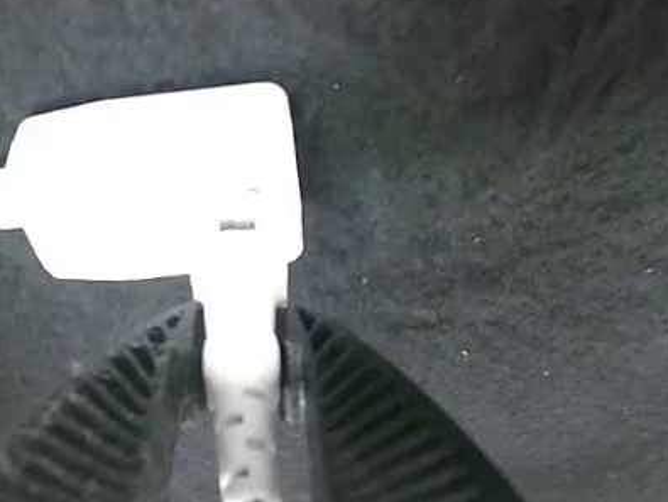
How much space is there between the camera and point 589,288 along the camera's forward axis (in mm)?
173

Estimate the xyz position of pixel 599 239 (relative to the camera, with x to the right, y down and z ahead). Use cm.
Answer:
(5.4, -0.3, 16.2)

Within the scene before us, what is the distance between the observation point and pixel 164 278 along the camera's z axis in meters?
0.167

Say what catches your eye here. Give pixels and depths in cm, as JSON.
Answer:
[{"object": "white two-prong plug", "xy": [247, 409], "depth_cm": 12.2}, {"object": "outlet socket", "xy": [159, 190], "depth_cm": 13.1}]

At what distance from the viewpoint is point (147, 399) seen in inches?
4.18

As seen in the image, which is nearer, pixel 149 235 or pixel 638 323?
pixel 149 235

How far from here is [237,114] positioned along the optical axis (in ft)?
0.425

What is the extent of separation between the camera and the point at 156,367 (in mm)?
113

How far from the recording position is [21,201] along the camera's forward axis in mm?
134

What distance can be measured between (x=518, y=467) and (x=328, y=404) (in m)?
0.144

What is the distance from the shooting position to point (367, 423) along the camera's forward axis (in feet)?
0.337

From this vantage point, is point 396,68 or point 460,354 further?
point 460,354

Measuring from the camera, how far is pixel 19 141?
0.440ft

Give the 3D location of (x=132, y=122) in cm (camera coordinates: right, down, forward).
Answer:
(-3.5, -2.2, 13.1)

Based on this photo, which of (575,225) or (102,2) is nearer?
(102,2)

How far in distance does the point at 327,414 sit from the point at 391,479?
1.5cm

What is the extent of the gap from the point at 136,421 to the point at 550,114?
3.45 inches

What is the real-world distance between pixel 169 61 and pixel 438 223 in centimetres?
6.3
